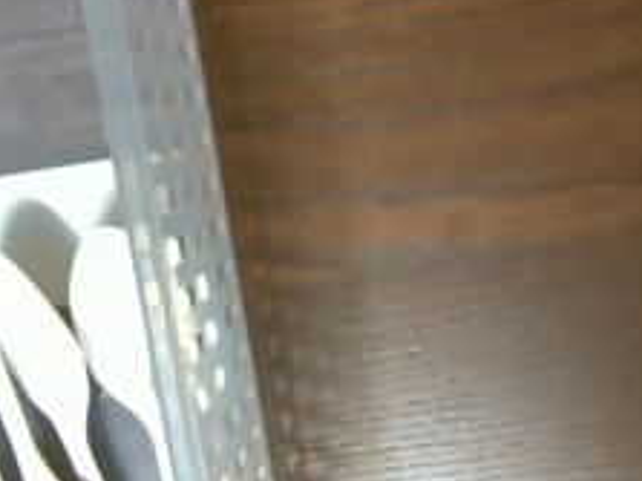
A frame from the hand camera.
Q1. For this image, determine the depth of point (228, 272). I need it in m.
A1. 0.305 m

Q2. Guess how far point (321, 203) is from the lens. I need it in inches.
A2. 12.1 in

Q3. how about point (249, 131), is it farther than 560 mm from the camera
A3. no

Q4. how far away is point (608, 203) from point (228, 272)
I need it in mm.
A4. 123 mm

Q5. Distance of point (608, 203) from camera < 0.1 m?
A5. no

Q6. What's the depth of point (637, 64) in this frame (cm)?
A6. 28.0 cm

